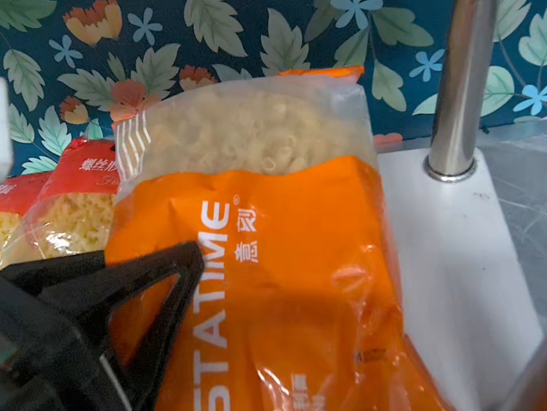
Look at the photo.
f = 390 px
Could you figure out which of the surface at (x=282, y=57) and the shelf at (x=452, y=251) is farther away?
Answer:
the surface at (x=282, y=57)
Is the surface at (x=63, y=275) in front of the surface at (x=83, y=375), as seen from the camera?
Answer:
no
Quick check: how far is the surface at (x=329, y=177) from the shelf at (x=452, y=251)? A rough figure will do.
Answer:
9 cm
